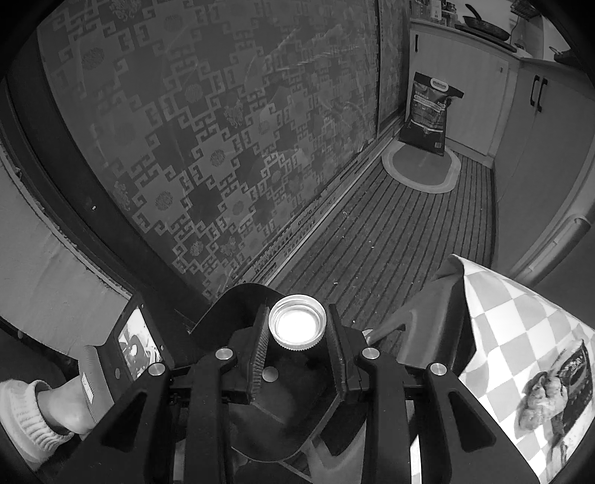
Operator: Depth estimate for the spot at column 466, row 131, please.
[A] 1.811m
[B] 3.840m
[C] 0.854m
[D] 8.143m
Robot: C
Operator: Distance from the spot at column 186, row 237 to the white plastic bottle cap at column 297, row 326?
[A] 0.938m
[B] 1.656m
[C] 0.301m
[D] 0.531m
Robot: C
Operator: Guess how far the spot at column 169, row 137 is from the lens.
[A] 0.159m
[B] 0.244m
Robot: B
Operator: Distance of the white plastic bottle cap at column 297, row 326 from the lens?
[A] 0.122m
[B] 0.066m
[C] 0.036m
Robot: A
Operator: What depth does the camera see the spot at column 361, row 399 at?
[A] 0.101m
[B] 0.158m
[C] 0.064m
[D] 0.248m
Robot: C
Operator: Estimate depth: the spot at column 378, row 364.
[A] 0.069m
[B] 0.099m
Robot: A
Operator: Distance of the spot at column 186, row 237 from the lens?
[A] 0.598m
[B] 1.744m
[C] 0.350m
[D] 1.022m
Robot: C
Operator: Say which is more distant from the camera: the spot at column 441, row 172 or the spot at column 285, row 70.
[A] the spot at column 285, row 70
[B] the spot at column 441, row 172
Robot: B
